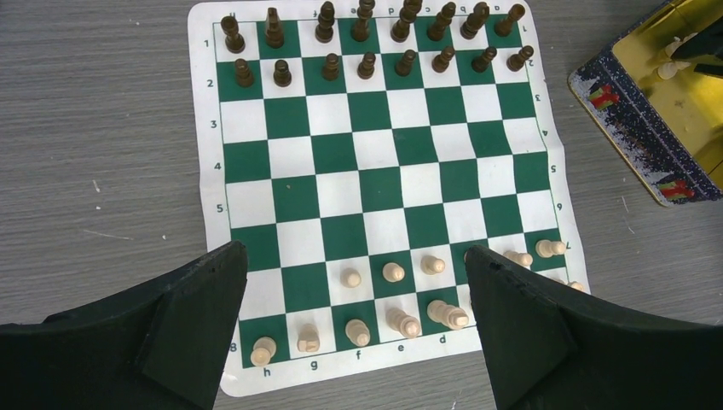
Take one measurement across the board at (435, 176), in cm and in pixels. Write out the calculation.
True size ≈ 33.2 cm
Edges: (202, 201), (563, 163)
Apparent size = sqrt((563 - 202)^2 + (201 - 163)^2) = 363 px
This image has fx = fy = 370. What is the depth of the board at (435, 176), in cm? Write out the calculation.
Depth = focal length * true size / apparent size = 370 * 33.2 / 363 = 33.8 cm
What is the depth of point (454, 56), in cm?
35.5
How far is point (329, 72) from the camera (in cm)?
32.2
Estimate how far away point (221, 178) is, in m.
0.303
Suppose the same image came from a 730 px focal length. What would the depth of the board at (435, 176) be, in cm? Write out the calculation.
Depth = focal length * true size / apparent size = 730 * 33.2 / 363 = 66.8 cm
